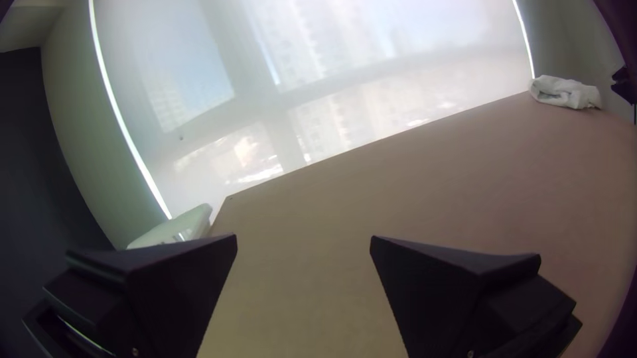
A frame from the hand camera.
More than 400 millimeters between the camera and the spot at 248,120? Yes.
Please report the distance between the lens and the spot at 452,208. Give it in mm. 222 millimeters.
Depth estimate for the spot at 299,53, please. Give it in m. 0.638 meters.
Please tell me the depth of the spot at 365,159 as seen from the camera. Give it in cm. 41.0 centimeters.
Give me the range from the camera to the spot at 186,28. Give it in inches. 21.8 inches.
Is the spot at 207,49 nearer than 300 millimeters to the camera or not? No.
